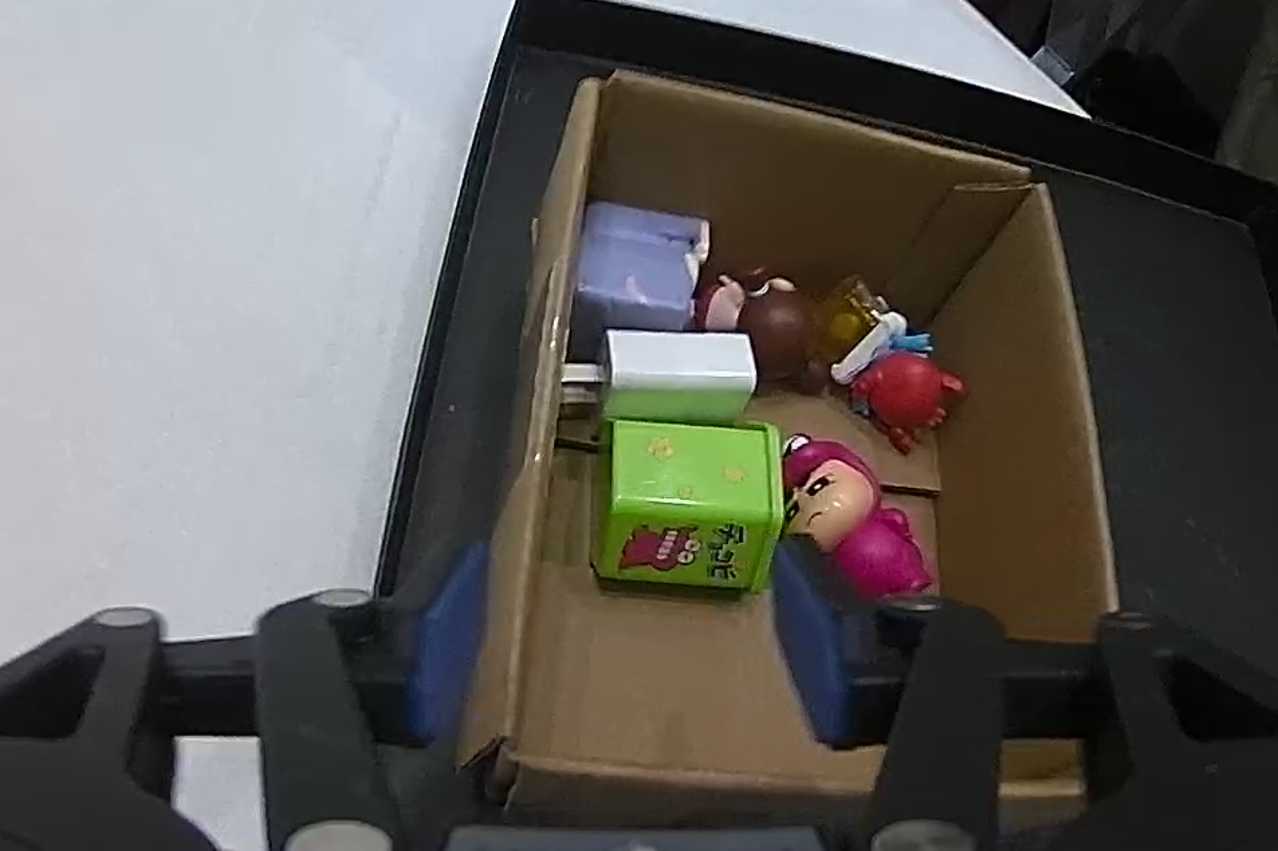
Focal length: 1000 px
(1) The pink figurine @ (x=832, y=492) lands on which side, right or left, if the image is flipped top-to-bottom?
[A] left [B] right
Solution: [B]
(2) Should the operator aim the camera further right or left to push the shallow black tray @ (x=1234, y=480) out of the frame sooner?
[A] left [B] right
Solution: [A]
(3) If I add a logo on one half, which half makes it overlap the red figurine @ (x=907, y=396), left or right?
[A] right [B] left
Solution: [A]
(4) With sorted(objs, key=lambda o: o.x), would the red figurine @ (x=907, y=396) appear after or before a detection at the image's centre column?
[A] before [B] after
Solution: [B]
